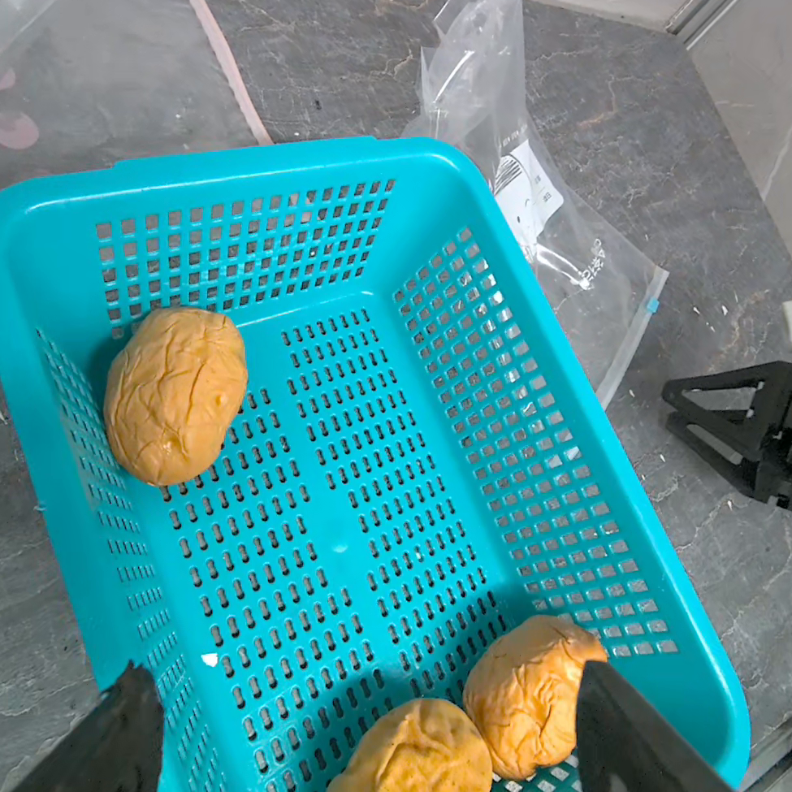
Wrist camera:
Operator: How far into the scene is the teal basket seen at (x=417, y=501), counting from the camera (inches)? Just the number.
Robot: 14.0
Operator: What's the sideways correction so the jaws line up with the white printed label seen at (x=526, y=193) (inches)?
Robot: right by 4.7
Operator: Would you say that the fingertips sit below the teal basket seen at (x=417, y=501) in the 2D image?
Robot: yes
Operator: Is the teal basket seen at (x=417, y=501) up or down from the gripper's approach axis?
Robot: down
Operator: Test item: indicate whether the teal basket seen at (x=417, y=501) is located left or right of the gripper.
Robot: right
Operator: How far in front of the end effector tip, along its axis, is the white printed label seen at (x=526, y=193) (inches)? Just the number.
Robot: 14.8
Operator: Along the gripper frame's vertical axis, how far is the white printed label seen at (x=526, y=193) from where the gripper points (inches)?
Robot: up by 1.0
